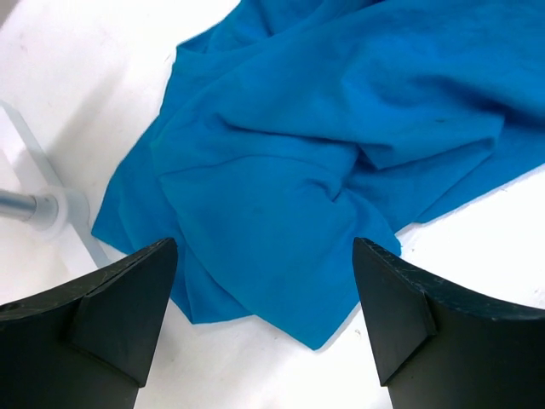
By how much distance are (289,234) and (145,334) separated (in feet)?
0.419

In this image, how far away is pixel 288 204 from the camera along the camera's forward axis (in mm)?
225

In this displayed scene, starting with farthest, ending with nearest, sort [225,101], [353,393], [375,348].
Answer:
[225,101] > [353,393] > [375,348]

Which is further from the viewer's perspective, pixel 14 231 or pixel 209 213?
pixel 14 231

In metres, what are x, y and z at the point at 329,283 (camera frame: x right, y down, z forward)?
(0.038, 0.051, 0.228)

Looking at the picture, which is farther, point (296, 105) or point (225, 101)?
point (225, 101)

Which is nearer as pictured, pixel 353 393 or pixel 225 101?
pixel 353 393

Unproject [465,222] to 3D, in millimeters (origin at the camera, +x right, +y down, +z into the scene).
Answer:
(132, 9, 229)

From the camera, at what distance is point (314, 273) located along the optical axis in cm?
22.7

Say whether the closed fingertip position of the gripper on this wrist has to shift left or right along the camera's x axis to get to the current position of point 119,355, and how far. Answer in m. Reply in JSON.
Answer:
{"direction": "left", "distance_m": 0.039}

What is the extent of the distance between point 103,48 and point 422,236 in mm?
384

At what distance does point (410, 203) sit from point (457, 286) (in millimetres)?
150

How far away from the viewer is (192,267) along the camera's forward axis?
273mm

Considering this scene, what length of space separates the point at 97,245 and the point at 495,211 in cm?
33.9

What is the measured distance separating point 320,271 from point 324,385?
0.290 feet

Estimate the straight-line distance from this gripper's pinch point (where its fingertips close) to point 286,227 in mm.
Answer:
79

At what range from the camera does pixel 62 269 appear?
340mm

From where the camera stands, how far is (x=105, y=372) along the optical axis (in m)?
0.088

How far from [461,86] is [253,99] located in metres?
0.143

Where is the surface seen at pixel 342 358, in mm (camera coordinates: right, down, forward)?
(49, 108, 241)

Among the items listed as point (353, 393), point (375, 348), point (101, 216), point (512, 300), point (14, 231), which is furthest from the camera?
point (14, 231)

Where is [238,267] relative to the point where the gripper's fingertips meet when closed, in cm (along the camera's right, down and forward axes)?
(-2.1, 2.7, 9.8)

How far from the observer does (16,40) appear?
1.391 ft

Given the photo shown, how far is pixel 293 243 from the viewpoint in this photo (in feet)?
0.746

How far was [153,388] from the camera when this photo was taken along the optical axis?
0.286 metres

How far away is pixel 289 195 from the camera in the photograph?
0.224 metres

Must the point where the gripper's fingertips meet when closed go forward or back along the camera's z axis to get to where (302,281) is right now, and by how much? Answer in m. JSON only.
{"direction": "forward", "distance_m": 0.081}
